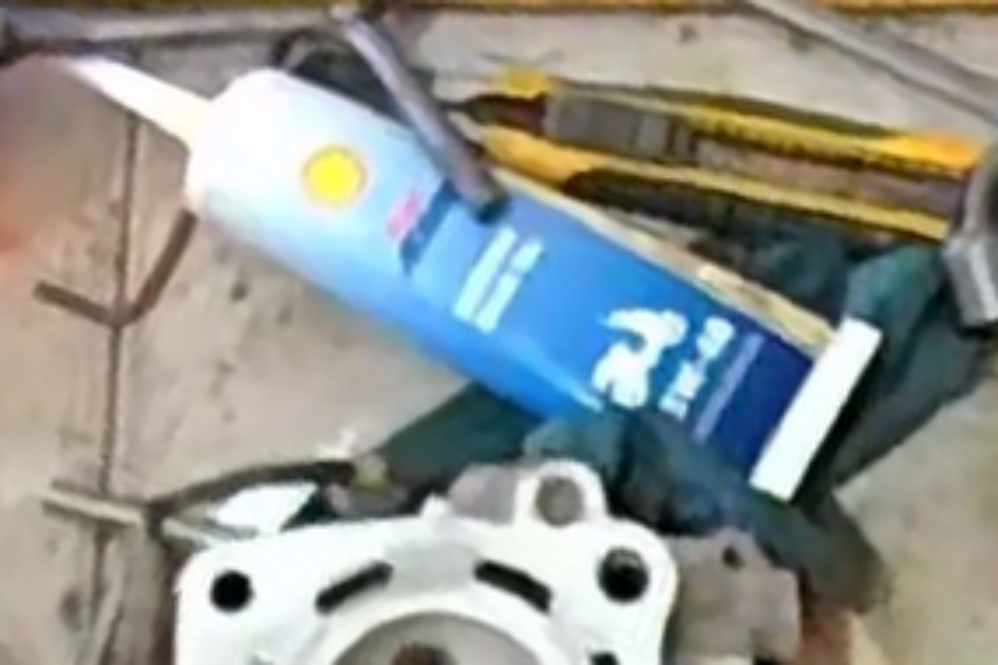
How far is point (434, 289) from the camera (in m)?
0.552
